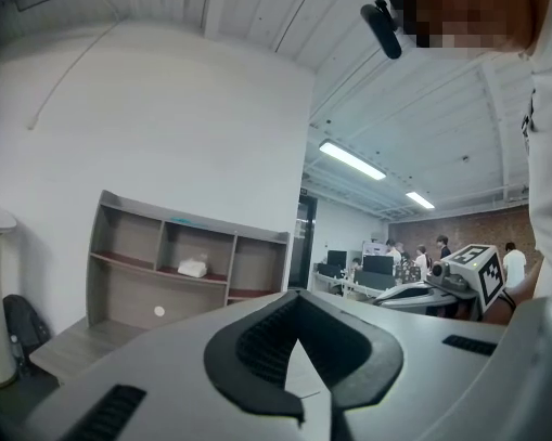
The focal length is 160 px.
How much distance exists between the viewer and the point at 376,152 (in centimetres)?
223.9

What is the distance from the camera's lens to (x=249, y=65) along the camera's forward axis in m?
0.98

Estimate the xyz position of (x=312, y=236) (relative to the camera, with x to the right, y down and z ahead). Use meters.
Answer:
(0.907, 0.411, 3.979)

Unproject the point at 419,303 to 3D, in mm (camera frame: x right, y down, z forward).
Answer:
(165, 103, 141)

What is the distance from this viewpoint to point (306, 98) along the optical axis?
1.14 m

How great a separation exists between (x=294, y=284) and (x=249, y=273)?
3.30m

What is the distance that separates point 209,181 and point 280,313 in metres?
0.85

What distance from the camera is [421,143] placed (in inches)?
67.33

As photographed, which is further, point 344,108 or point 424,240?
point 424,240

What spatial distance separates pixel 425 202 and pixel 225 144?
4001 mm

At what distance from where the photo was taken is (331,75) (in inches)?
49.01

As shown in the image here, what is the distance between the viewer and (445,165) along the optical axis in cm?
191.9

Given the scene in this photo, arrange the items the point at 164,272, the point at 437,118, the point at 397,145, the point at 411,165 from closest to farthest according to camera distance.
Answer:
the point at 164,272
the point at 437,118
the point at 397,145
the point at 411,165

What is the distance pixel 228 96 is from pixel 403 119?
6.648ft

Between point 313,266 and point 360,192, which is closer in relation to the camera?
point 360,192

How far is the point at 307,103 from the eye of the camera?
1.13 meters

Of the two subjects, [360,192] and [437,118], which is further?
[360,192]

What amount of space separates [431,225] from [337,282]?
144.05 inches

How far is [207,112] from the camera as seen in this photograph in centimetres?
84.4

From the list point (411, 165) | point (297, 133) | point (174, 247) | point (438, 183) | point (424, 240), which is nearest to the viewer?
point (174, 247)

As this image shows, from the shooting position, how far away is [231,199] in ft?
2.81

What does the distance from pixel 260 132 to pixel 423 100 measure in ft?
6.09

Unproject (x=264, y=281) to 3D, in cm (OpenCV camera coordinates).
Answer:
(-6.8, 33.1, 87.2)
